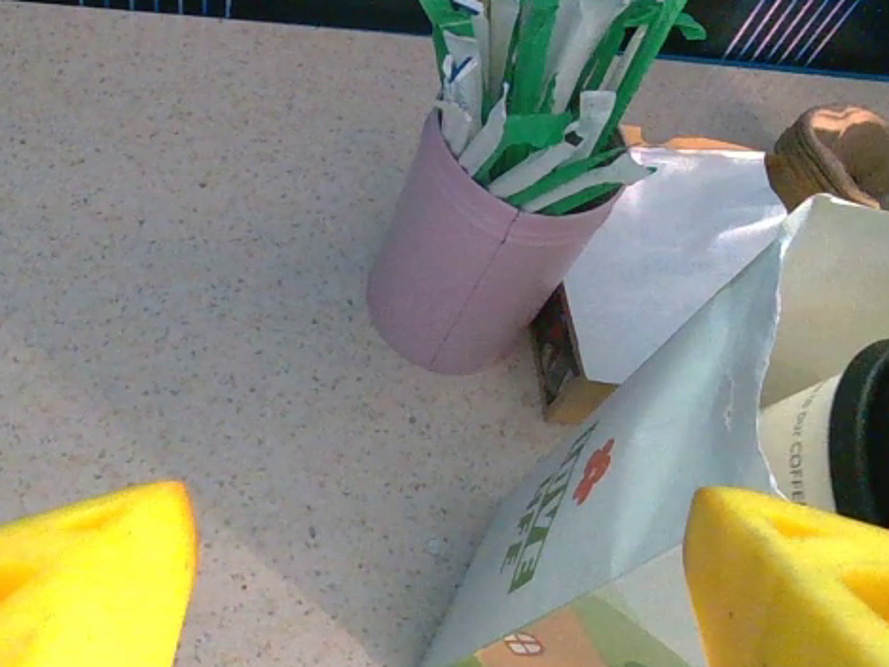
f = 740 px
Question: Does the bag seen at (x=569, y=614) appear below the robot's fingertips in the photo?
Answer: Yes.

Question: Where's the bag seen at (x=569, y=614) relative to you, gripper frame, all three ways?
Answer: Go 3.9 centimeters right, 11.9 centimeters down and 7.7 centimeters forward.

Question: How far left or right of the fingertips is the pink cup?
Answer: Roughly 1.4 centimeters right.

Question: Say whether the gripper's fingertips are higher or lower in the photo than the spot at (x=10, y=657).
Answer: In the photo, the gripper's fingertips appear higher than the spot at (x=10, y=657).

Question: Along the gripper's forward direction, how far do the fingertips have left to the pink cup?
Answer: Around 25.7 centimeters forward.

